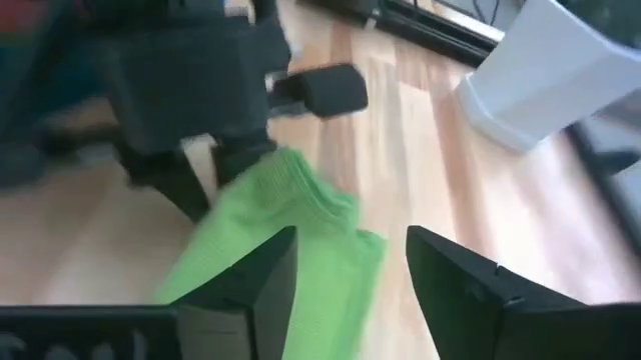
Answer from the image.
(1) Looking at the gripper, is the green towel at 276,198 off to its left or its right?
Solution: left
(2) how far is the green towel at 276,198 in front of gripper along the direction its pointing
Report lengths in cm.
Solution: 8
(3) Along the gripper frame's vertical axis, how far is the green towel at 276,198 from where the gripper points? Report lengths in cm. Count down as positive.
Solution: 2
